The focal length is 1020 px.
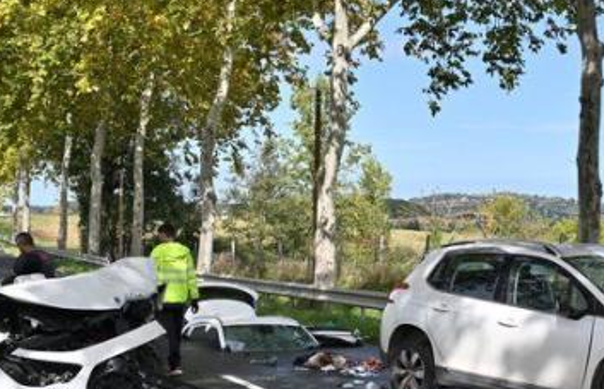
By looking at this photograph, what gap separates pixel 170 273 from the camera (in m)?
12.2

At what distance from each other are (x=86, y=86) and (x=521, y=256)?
70.8 ft

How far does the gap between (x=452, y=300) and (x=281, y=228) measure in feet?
175

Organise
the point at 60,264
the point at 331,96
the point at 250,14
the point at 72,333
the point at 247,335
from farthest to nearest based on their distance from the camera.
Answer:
the point at 60,264
the point at 250,14
the point at 331,96
the point at 247,335
the point at 72,333

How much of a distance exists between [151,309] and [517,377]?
3318 millimetres

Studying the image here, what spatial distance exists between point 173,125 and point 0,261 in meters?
10.1

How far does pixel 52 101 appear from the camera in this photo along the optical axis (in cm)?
3531

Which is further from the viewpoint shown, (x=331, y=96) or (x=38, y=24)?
(x=38, y=24)

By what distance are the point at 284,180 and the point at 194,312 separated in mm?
50169

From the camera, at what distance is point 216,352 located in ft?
46.7

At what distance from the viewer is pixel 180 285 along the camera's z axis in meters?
12.3

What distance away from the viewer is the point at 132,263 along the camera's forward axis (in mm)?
9523

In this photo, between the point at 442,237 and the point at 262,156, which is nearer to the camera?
the point at 442,237

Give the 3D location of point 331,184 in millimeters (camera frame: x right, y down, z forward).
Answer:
(684, -240, 23902)

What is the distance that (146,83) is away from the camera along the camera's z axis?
36116 millimetres

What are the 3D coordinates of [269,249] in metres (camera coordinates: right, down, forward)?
(-2.13, 3.62, 67.99)

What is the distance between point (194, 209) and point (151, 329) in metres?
44.6

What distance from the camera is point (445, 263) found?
1045 centimetres

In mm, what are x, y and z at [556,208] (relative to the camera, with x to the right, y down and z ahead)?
(7878, 424, 31273)

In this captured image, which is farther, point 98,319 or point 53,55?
point 53,55

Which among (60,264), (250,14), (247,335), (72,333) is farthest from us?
(60,264)

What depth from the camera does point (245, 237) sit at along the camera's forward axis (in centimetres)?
6637

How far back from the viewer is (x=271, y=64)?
3366 cm
